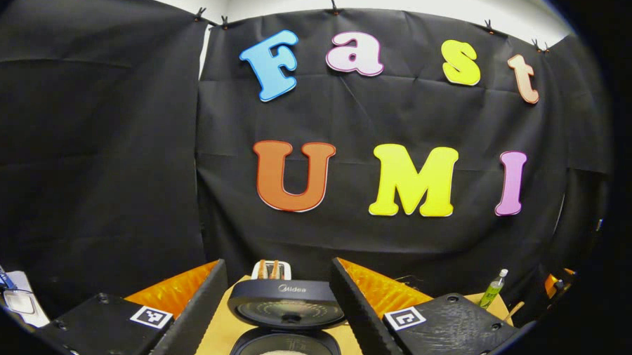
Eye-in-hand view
(1) For this image, is the camera closer to the surface at [307, 302] or not, when compared with the surface at [386, 155]? Format: JSON
Solution: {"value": true}
(2) What depth does the camera see the surface at [311, 200] at in centimeters? No need to be exact. Format: JSON
Solution: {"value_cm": 82}
(3) Give me the range from the camera to the surface at [322, 243]. Give it in centimeters. No need to be exact. Format: JSON
Solution: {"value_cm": 82}
(4) Say how far the surface at [311, 200] is from the surface at [386, 155]. Give it in centimeters. No need to be exact. Format: JSON
Solution: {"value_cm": 33}
(5) What distance is the surface at [328, 82] from the camera at in centimeters? No need to be exact. Format: JSON
Solution: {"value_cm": 77}
(6) what's the real distance the surface at [316, 71] to the surface at [322, 243]
Give it in centimeters. No need to be exact. Format: JSON
Solution: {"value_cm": 75}
(7) What distance separates the surface at [320, 226] from the camera in centimeters? No need to be exact. Format: JSON
Solution: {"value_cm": 82}
(8) Where along the depth axis is the surface at [316, 71], counting from the camera in centimeters? No need to be exact. Format: JSON
Solution: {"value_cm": 78}
